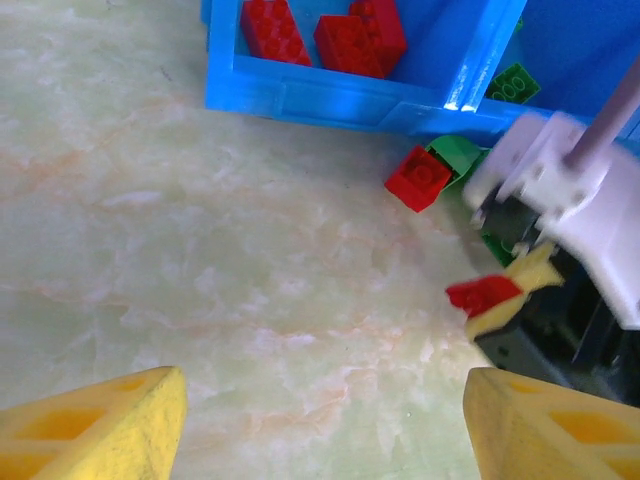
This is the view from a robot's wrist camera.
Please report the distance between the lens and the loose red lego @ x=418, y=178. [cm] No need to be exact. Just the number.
27
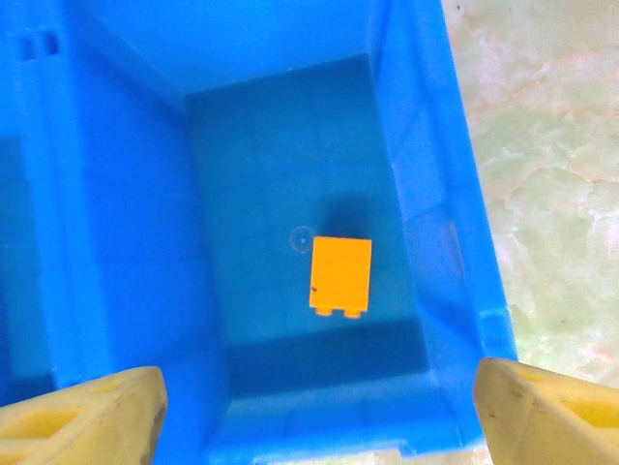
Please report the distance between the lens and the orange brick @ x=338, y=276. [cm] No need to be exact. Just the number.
20
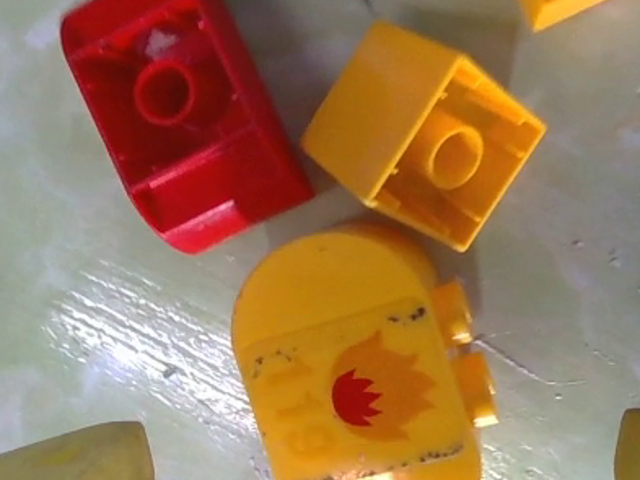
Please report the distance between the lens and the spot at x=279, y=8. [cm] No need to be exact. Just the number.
14
